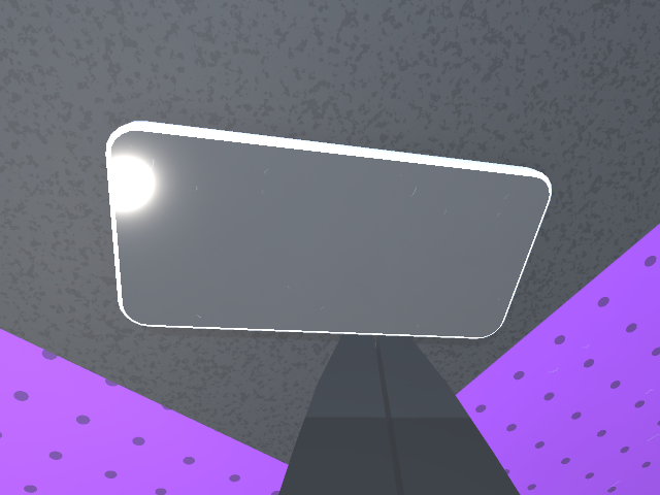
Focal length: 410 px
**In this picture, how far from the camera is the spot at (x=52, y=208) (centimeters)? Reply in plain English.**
Around 14.1 cm.

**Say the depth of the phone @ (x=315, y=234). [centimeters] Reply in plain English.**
About 14.9 cm from the camera.

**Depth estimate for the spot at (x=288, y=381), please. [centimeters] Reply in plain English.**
Maybe 18.8 cm.

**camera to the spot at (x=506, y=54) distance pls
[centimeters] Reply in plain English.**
Approximately 13.9 cm.

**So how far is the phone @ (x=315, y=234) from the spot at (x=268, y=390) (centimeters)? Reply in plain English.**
I'd say 8.4 cm.

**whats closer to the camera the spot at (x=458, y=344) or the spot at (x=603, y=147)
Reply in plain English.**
The spot at (x=603, y=147) is closest.

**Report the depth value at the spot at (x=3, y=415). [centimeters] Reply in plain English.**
Depth: 17.8 cm.

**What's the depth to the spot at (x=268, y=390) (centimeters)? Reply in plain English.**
That's 18.8 cm.

